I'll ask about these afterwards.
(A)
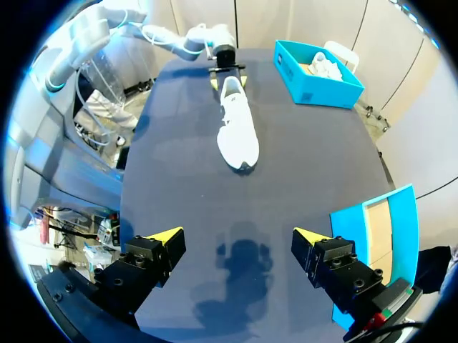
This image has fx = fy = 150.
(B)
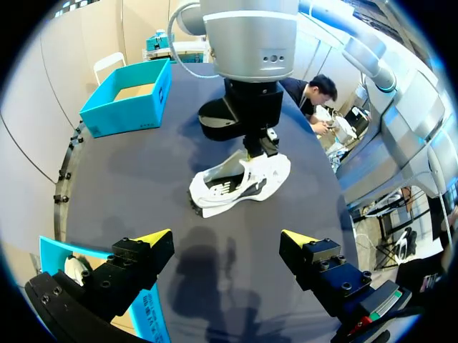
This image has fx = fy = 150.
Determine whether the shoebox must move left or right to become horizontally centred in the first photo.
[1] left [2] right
1

